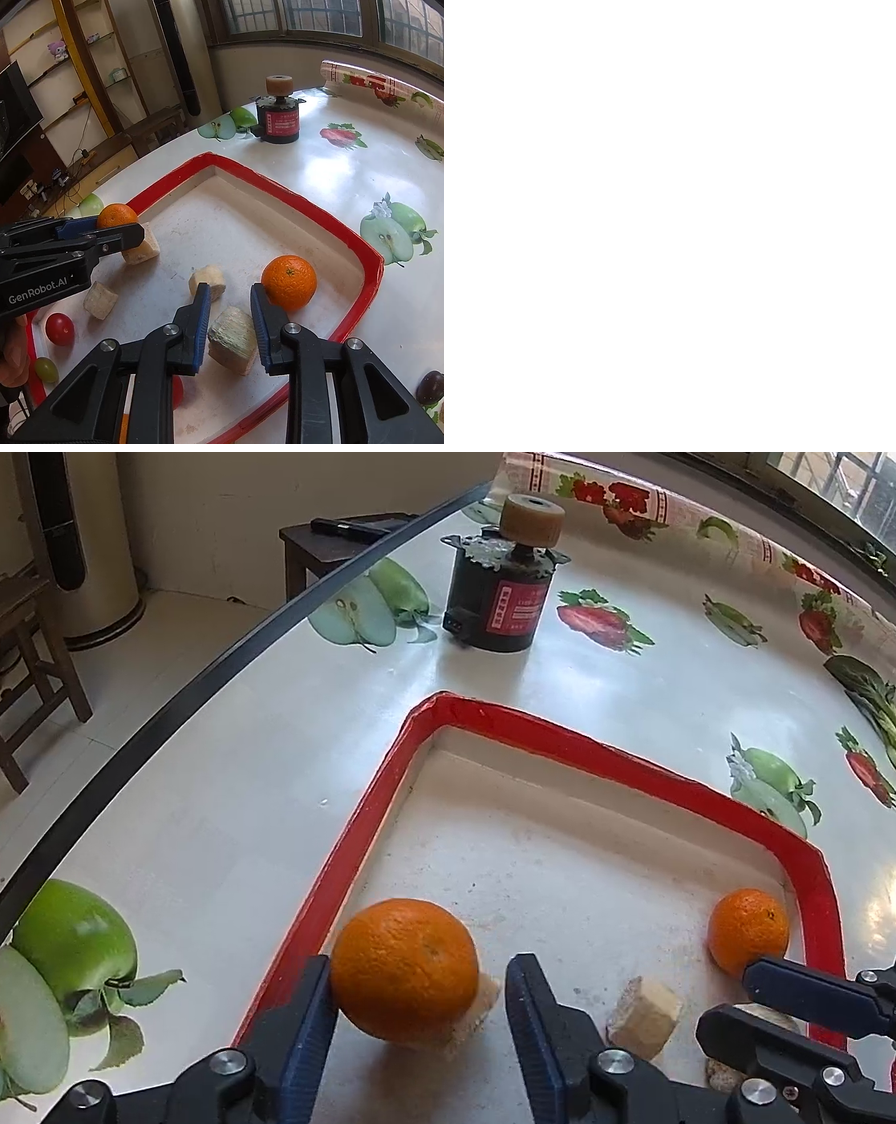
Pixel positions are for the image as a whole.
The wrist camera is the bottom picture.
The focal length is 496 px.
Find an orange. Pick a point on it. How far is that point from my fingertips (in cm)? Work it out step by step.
Where the fingertips would meet: at (419, 969), depth ≈ 13.1 cm
Orange: at (403, 971), depth ≈ 10.4 cm
Forward = object depth − fingertip depth = 10.4 − 13.1 = -2.7 cm
Right of the fingertips ≈ -0.3 cm
Down from the fingertips ≈ -0.7 cm
Straight-line distance = √(forward² + right² + down²) = √((-2.7)² + (-0.3)² + (-0.7)²) = 2.8 cm
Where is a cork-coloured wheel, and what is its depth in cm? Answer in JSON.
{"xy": [533, 522], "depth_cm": 21.5}
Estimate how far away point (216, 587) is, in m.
1.59
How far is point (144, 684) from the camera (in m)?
1.34
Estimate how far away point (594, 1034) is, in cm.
8.5
